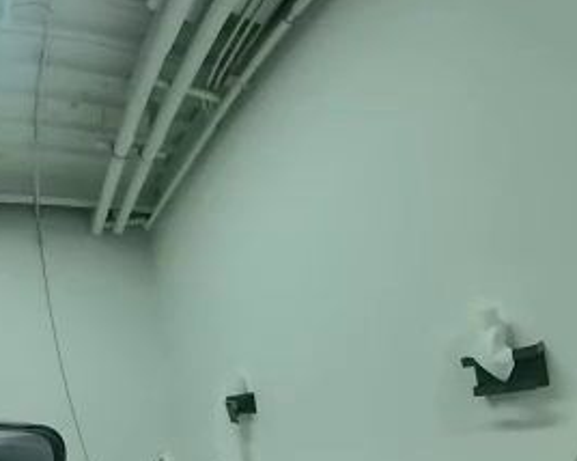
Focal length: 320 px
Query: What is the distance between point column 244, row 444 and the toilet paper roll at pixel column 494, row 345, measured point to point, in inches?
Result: Estimated: 49.1in.
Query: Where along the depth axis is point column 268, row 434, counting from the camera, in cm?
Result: 125.2cm or so.
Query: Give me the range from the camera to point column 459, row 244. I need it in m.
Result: Close to 0.858m.
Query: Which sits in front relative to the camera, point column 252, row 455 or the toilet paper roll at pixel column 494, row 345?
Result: The nearer one is the toilet paper roll at pixel column 494, row 345.
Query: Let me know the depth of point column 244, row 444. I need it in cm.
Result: It's about 136.0cm away.
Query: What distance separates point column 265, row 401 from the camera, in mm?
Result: Close to 1299mm.
